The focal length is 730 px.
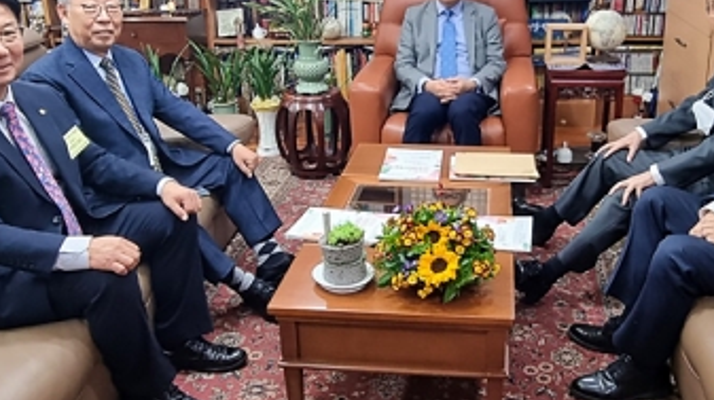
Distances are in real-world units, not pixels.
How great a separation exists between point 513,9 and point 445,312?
2.31m

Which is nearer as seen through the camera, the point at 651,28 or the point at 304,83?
the point at 304,83

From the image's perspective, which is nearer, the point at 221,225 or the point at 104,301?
the point at 104,301

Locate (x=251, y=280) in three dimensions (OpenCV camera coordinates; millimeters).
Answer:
(-364, 277, 2604)

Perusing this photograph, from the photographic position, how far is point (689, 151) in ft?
7.50

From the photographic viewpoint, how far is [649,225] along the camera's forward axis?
2124mm

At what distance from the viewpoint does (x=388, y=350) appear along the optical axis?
73.1 inches

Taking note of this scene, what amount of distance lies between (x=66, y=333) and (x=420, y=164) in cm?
132

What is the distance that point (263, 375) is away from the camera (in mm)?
2314

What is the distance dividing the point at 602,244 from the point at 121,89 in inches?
67.3

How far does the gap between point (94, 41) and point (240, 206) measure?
738mm

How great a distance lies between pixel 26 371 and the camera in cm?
173

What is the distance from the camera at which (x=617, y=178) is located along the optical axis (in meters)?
2.51

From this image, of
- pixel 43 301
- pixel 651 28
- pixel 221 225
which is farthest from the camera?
pixel 651 28

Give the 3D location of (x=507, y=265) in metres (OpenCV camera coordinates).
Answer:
(0.41, 0.18, 1.97)

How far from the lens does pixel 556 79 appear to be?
3.45m

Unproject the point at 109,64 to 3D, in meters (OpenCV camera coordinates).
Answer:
(-0.83, -0.46, 2.51)

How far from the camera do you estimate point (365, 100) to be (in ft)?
10.6

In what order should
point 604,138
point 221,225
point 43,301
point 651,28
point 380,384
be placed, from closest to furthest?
point 43,301 < point 380,384 < point 221,225 < point 604,138 < point 651,28

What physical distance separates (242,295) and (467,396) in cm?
89

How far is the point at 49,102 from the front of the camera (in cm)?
212

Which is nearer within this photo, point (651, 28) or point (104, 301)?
point (104, 301)

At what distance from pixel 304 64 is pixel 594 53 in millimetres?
1528
